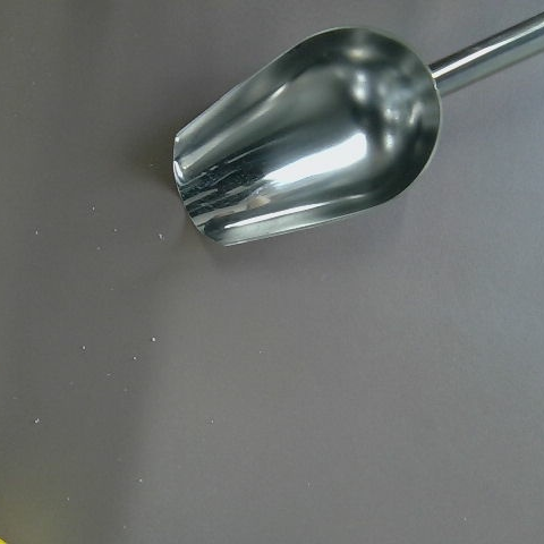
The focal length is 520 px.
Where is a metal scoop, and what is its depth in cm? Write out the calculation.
Location: (309, 136)
Opposite edges: (360, 29), (409, 184)
Apparent size = sqrt((409 - 360)^2 + (184 - 29)^2) = 163 px
Actual size: about 8.5 cm
Depth = focal length * actual size / apparent size = 520 * 8.5 / 163 = 27.1 cm
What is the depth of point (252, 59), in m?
0.316
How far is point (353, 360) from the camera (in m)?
0.319
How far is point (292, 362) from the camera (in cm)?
32.0
